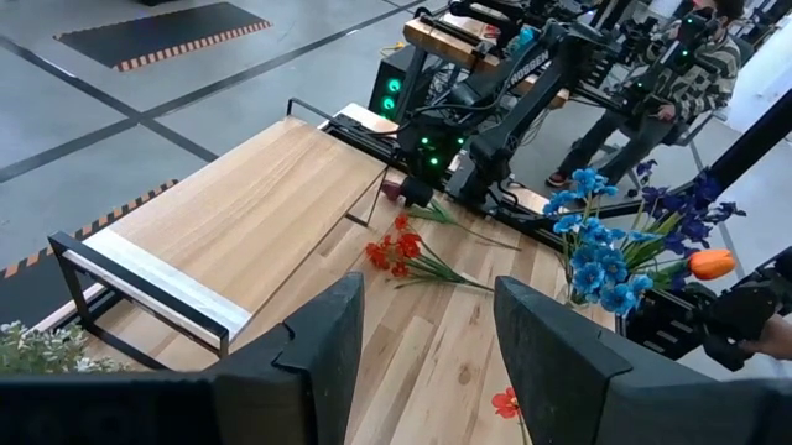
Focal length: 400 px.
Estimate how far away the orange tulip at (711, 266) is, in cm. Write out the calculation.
Physical size ≈ 3.4 cm
Edges: (708, 249), (714, 279)
Size in pixels = √((714 − 708)² + (279 − 249)²) = 31 px
Depth = focal length × physical size / size in pixels = 400 × 3.4 / 31 = 43.9 cm
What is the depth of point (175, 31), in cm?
283.2
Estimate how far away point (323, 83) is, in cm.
291.3
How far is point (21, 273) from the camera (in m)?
1.38
